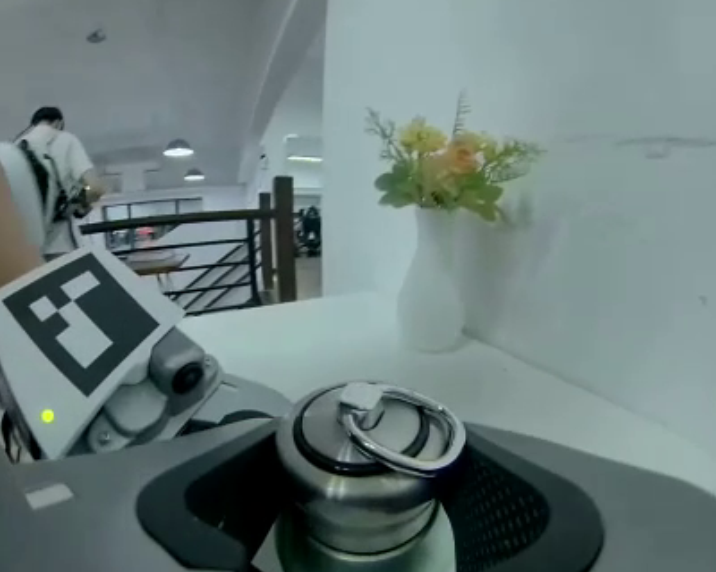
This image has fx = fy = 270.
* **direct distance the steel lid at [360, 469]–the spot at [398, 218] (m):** 0.567
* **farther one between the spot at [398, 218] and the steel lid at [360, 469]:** spot at [398, 218]
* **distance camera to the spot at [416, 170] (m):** 0.337
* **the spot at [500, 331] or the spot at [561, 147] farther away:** spot at [500, 331]
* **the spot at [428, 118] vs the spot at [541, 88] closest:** spot at [541, 88]
